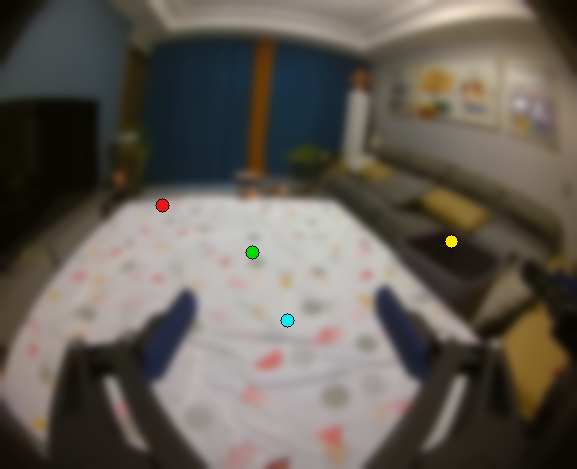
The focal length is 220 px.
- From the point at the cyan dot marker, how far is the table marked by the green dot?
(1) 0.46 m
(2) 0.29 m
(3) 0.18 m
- 3
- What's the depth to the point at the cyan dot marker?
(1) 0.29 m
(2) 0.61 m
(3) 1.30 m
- 1
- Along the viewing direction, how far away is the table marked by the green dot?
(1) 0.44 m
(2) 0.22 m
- 1
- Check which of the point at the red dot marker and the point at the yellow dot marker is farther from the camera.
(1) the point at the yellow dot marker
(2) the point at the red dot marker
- 2
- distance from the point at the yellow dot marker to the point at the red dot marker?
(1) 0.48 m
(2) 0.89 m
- 2
